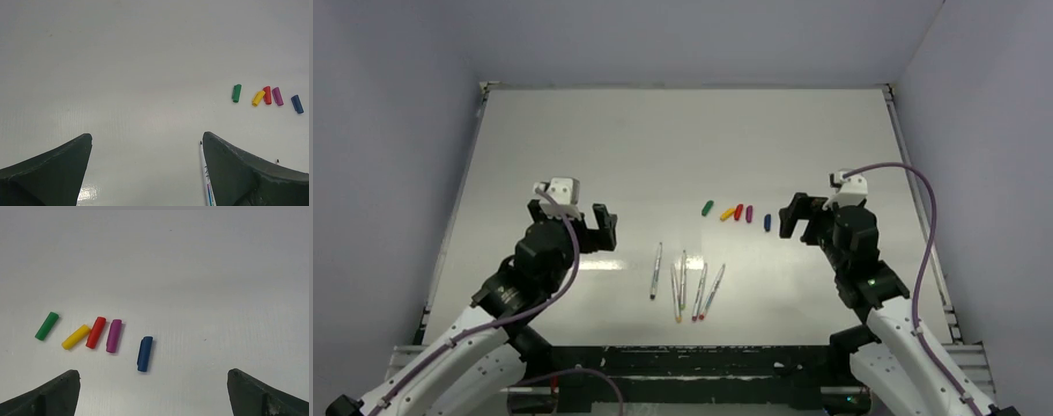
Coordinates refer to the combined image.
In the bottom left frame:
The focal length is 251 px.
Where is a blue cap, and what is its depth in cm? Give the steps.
Position in the image: (144, 353)
Edges: (140, 372), (147, 336)
Size in the image = √((147 - 140)² + (372 - 336)²) = 37 px
Physical size ≈ 4.2 cm
Depth = focal length × physical size / size in the image = 251 × 4.2 / 37 = 28.5 cm
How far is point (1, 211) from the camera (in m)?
0.429
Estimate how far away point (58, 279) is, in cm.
36.1
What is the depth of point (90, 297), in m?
0.340
